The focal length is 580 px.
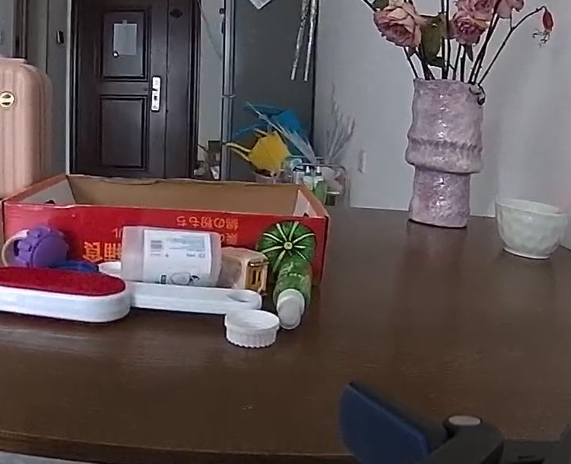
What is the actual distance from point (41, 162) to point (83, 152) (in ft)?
14.465

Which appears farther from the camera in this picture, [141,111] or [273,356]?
[141,111]

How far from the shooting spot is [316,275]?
578mm

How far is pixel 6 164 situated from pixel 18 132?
0.057 meters

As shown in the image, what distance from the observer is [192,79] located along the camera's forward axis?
5.034 m

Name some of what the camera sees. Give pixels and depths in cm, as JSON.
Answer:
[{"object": "green bottle", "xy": [287, 266], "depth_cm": 53.1}, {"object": "flat white tray", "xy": [198, 300], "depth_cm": 45.4}, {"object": "bowl", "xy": [531, 227], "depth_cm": 75.7}, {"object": "red cardboard box", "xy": [74, 222], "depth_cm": 54.0}, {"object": "purple toy", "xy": [39, 247], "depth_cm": 49.5}, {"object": "white lid", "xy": [250, 328], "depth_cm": 41.7}]

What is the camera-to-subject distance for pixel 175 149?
515.5cm

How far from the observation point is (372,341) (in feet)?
1.465

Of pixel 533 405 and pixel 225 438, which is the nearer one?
pixel 225 438

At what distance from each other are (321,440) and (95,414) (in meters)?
0.128

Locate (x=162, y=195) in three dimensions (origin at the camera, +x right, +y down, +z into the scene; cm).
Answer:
(-16.4, -5.0, 76.3)

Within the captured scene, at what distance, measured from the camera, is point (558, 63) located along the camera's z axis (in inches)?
35.27

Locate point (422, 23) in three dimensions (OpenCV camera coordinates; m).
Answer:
(0.205, -0.290, 0.769)

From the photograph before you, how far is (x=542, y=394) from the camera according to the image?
1.212 ft

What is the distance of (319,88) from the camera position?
10.957 feet

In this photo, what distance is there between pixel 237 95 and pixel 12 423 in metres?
3.296

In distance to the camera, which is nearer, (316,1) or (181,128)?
(316,1)

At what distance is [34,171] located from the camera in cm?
88.7
